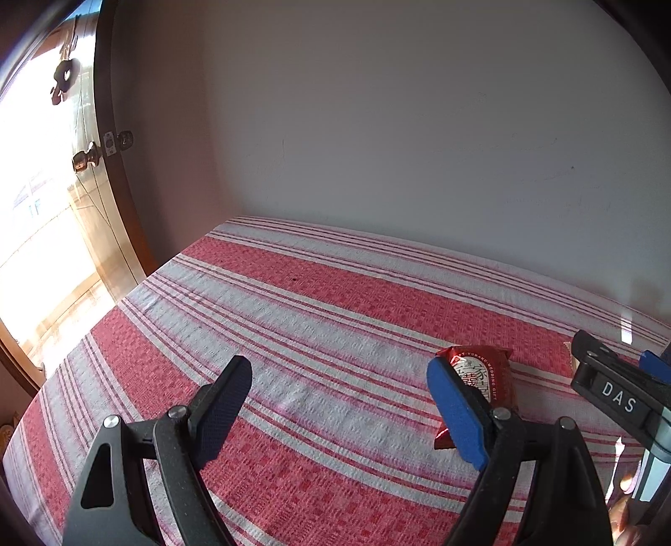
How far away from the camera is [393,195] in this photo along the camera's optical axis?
28.6 centimetres

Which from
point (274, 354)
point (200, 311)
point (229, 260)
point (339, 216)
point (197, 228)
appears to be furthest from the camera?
point (197, 228)

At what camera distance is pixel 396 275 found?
24.4 cm

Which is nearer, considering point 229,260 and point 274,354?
point 274,354

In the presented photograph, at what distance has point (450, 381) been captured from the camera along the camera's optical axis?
0.292 feet

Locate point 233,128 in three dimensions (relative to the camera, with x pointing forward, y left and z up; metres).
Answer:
(0.315, 0.159, 0.245)

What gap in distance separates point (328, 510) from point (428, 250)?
26.5 cm

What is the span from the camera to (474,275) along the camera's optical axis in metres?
0.240

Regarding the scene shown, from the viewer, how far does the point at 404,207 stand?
0.949 feet

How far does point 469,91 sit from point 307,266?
0.254m

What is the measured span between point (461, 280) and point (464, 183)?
0.107 m

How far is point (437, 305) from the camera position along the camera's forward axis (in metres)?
0.208

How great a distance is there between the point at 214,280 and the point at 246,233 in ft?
0.352

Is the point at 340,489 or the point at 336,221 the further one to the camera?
the point at 336,221

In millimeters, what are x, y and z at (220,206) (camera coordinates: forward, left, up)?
(428, 217, 152)

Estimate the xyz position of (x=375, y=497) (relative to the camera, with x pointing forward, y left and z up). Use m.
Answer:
(0.099, -0.019, -0.107)

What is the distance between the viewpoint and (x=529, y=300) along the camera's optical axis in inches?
8.06

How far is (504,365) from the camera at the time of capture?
125 millimetres

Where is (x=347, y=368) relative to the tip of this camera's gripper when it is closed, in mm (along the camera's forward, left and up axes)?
(35, -7, -19)

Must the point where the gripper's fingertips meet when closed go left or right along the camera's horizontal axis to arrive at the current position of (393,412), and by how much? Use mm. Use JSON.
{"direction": "right", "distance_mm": 33}

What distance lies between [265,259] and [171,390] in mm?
173

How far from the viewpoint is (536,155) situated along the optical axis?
17.8 cm

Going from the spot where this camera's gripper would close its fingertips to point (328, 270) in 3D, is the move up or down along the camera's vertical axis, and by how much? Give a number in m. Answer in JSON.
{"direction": "up", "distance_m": 0.053}

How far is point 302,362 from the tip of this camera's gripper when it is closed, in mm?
50

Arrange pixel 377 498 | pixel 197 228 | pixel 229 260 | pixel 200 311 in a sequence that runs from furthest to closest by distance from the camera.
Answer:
pixel 197 228 > pixel 229 260 > pixel 200 311 > pixel 377 498

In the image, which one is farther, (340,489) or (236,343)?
(236,343)

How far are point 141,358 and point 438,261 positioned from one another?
30.7cm
